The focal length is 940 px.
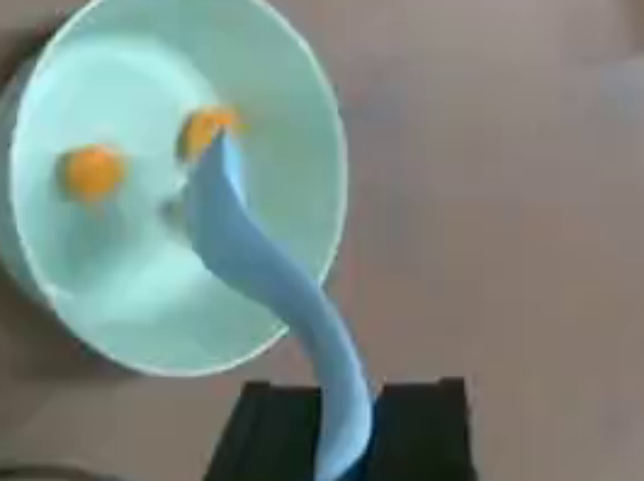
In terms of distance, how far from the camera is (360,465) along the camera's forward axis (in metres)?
0.128

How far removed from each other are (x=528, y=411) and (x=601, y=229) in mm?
120

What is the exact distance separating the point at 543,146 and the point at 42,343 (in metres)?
0.289

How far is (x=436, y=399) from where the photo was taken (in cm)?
13.9

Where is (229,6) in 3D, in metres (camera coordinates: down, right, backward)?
(-0.075, -0.029, -0.296)

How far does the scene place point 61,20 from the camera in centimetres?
30.2

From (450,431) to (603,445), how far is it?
43.6 cm

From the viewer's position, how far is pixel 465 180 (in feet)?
1.462

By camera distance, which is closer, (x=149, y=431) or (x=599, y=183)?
(x=149, y=431)

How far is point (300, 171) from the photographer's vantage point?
1.080 feet

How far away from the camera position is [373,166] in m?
0.401

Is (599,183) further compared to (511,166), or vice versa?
(599,183)

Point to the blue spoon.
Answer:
[280, 273]

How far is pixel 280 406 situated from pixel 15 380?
180mm

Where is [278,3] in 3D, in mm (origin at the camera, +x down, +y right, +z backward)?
(-93, -17, -364)

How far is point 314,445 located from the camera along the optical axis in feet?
0.430

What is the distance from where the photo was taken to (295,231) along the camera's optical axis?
32.8 centimetres
